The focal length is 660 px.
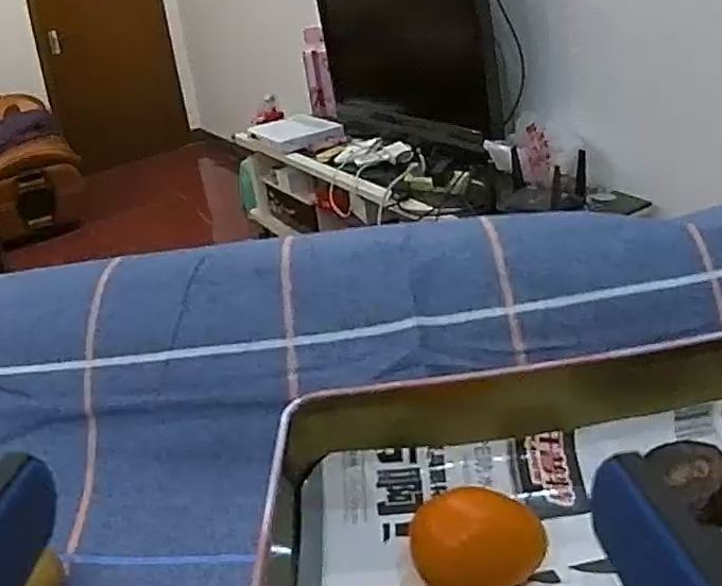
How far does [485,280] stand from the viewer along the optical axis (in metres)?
0.26

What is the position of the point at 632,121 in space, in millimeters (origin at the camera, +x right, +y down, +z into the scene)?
(585, -361, 1275)

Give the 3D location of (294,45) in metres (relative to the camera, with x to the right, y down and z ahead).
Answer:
(-0.270, -1.035, 2.575)

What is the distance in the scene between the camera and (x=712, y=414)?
22.4 centimetres

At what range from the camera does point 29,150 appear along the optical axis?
2.86m

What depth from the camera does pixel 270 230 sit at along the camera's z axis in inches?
100.12

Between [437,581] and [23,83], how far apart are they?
4214 mm

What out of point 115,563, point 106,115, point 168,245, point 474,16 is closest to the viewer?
point 115,563

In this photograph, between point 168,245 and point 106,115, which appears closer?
point 168,245

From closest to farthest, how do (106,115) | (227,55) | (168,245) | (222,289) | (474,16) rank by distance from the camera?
(222,289) < (474,16) < (168,245) < (227,55) < (106,115)

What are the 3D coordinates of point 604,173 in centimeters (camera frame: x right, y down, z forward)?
(56.1, -26.9, 140.3)

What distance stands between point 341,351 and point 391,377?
2.2 centimetres

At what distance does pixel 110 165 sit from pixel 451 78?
313.7cm

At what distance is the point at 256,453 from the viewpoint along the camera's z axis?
0.809 feet

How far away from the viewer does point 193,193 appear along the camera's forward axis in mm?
3334

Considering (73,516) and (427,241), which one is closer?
(73,516)

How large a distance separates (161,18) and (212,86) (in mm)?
707

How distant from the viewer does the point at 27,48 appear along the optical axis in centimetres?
348.3

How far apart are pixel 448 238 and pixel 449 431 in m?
0.09

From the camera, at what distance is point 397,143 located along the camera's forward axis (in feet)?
5.75

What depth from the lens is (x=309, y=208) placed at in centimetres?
207.4

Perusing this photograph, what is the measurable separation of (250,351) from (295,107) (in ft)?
8.75

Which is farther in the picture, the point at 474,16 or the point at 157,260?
the point at 474,16
